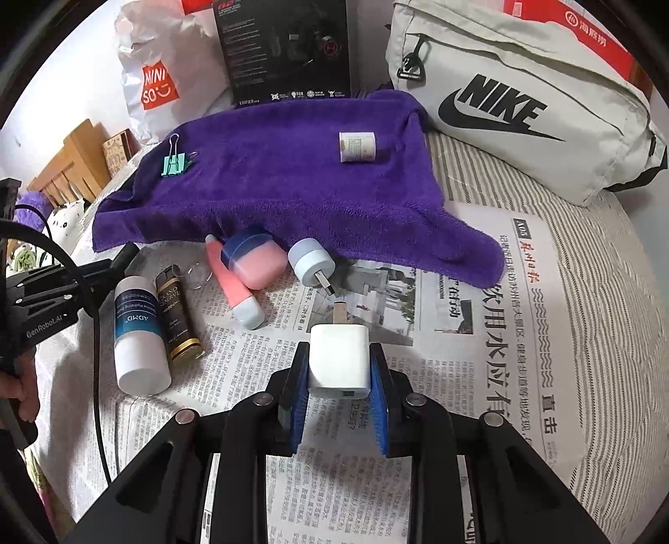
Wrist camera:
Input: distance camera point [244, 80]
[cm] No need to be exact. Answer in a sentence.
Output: Point [244, 80] is at a depth of 31 centimeters.
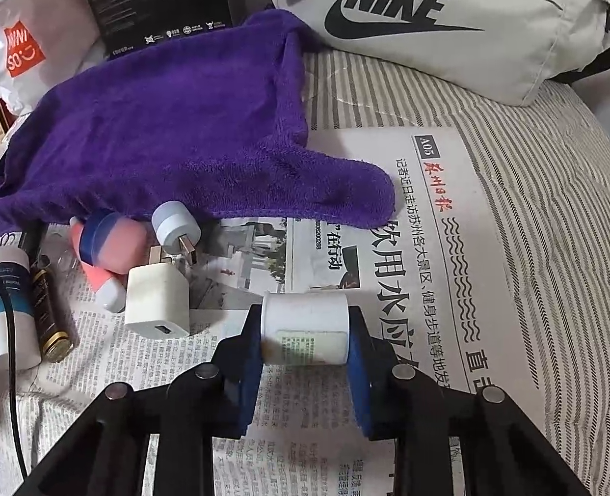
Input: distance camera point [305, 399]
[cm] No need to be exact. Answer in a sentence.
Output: Point [305, 399] is at a depth of 12 centimeters.
